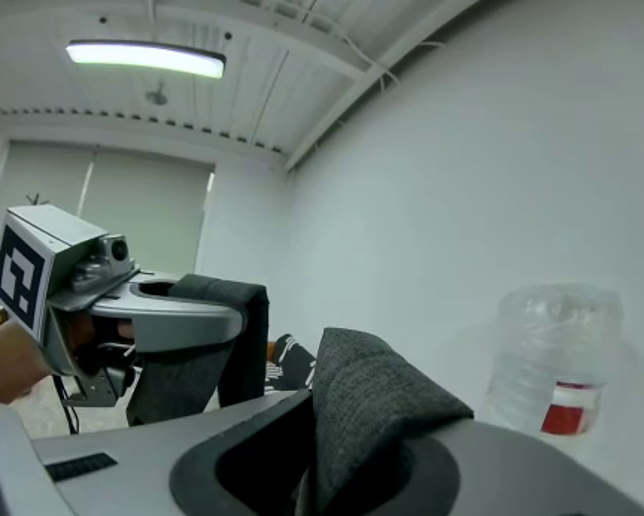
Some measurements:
Tell me how far into the scene pixel (342, 169) sits, measured from the camera.
A. 1.04 m
B. 1.82 m
Answer: B. 1.82 m
Check which of pixel (304, 312) and pixel (380, 176) is farther from the camera.
A. pixel (380, 176)
B. pixel (304, 312)
Answer: B. pixel (304, 312)
From this vantage point, how far off is pixel (379, 105)?
A. 2.81 m
B. 0.40 m
C. 1.47 m
D. 0.77 m
Answer: C. 1.47 m
is pixel (465, 179) further away than 2 m from cam
A. Yes
B. No
Answer: B. No
Give the depth of pixel (325, 121) relative to the camera.
A. 0.94 m
B. 0.46 m
C. 1.91 m
Answer: C. 1.91 m
At what distance from the camera does pixel (431, 270) appear?
A. 0.19 m
B. 0.87 m
C. 0.31 m
D. 0.52 m
Answer: B. 0.87 m
Can you estimate how far pixel (431, 270) is from pixel (379, 105)?
A. 0.79 m
B. 1.31 m
Answer: B. 1.31 m
Using depth, how far is pixel (465, 179) from pixel (304, 312)?
A. 3.12 m
B. 1.52 m
Answer: B. 1.52 m
